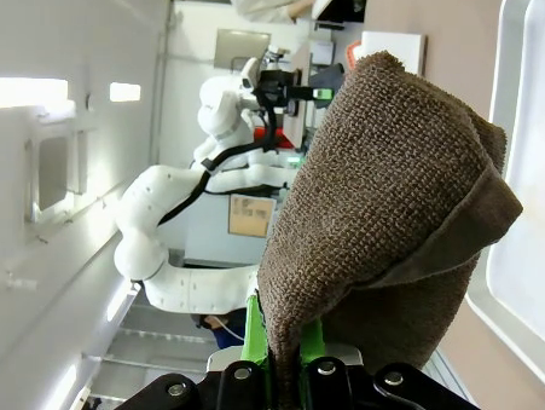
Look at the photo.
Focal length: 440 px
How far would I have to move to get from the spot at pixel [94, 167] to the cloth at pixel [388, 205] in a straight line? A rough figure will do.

around 414 cm

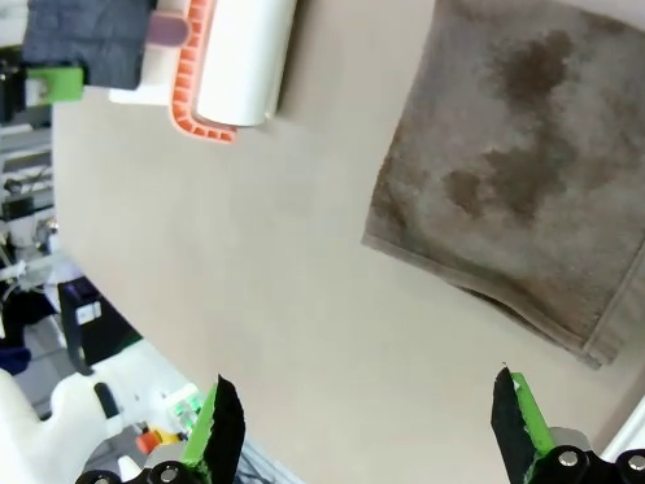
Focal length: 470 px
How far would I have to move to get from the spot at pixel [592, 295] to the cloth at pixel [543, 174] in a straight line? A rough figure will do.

around 7 cm

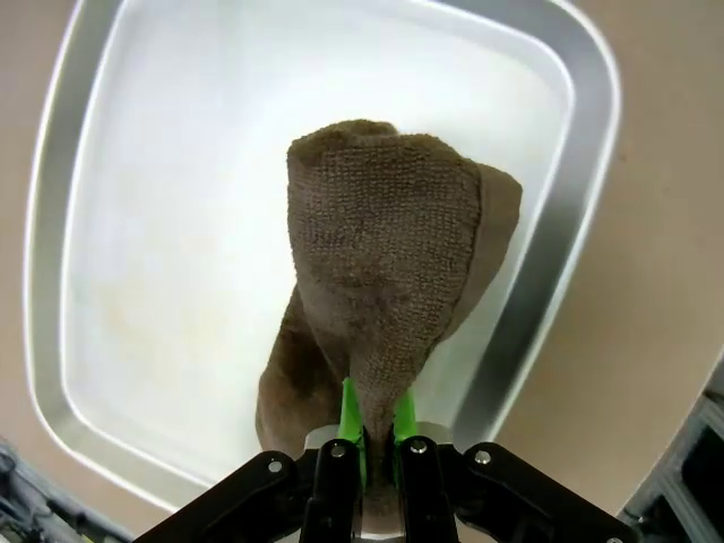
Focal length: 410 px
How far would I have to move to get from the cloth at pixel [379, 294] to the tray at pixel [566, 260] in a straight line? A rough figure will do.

around 11 cm

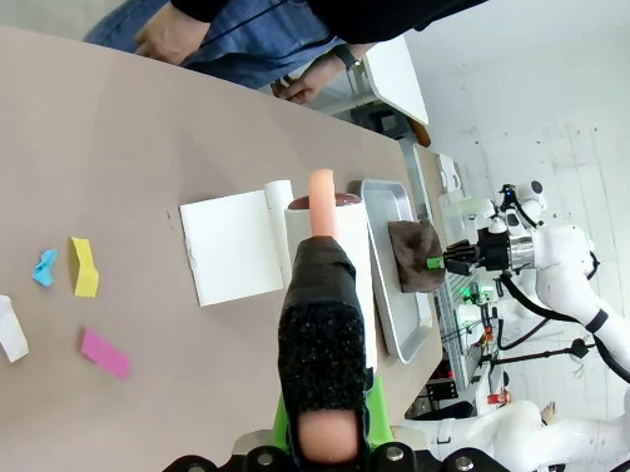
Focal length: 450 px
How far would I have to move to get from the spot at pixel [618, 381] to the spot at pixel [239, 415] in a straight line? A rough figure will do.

around 382 cm

